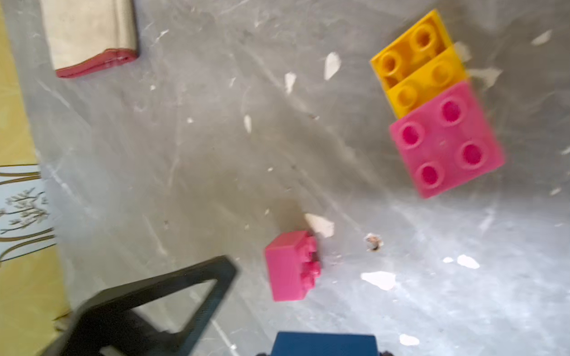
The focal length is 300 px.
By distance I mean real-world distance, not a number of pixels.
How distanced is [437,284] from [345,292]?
0.058 m

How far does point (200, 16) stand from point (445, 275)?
0.223 metres

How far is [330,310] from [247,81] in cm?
15.4

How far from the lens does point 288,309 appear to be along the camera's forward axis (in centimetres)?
22.2

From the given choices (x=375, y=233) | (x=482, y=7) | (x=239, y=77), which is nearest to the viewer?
(x=482, y=7)

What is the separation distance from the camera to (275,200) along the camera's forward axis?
0.214 metres

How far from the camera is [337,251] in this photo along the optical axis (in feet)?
0.625

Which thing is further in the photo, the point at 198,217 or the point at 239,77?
the point at 198,217

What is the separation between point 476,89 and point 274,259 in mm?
138

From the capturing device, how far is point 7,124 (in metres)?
0.510

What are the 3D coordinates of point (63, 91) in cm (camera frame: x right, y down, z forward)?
(-23.4, -8.5, 36.2)

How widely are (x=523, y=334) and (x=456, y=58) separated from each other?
0.128 metres

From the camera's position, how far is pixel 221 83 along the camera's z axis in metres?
0.226

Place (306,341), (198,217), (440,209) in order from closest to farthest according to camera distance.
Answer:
(306,341), (440,209), (198,217)

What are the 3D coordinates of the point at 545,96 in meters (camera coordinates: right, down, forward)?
(0.111, -0.032, 0.120)

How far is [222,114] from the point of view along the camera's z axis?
23.0 centimetres

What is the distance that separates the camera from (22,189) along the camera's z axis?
520 millimetres

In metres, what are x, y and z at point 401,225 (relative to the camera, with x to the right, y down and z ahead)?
(0.066, 0.025, 0.164)

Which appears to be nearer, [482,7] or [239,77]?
[482,7]

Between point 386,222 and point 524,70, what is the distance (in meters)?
0.092

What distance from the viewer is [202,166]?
0.252 meters

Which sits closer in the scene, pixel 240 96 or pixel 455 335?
pixel 455 335

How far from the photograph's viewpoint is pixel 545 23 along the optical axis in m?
0.117
